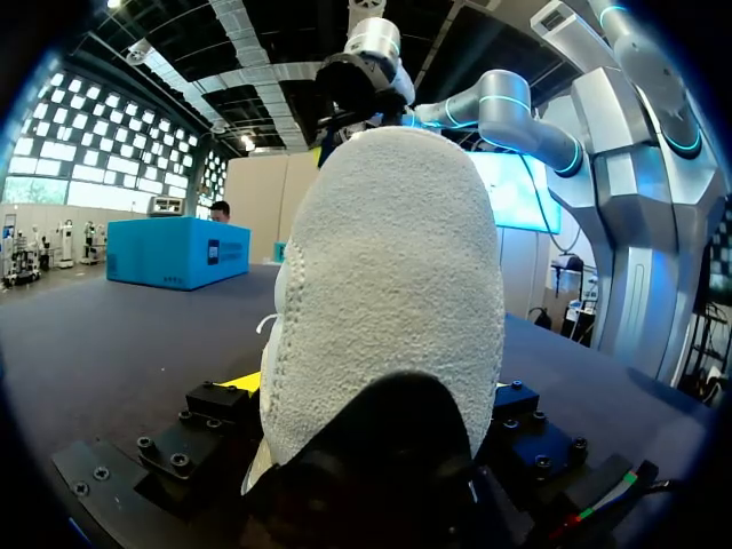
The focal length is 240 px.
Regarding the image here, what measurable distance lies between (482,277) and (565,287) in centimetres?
307.4

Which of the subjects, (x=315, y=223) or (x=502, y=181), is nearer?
(x=315, y=223)

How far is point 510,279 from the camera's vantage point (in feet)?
7.620

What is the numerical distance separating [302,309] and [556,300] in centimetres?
315.3

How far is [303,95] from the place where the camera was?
415.4 centimetres

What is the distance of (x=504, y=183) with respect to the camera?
5.358ft

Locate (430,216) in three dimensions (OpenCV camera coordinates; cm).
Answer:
(1.8, -1.7, 6.2)

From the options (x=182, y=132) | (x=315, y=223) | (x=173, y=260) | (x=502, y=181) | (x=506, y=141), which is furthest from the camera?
(x=182, y=132)

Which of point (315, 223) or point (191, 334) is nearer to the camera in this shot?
point (315, 223)

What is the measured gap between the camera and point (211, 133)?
451.0 cm

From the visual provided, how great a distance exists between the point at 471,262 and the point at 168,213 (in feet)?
12.591

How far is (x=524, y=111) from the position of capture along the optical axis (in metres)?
0.334

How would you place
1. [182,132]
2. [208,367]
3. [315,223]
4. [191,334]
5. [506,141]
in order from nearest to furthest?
[315,223], [208,367], [191,334], [506,141], [182,132]

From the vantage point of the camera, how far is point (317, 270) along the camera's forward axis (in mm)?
61

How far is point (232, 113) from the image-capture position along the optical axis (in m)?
4.290

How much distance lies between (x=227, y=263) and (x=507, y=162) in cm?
209.2

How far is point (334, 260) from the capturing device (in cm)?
6.1

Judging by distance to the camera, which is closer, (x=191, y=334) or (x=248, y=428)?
(x=248, y=428)

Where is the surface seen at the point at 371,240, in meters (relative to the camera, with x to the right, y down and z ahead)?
(0.002, -0.010, 0.061)

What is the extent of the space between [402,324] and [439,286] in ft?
0.045

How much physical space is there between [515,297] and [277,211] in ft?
9.010

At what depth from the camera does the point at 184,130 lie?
160.55 inches

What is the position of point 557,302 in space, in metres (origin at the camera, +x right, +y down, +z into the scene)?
(2.282, 0.265, 2.178)
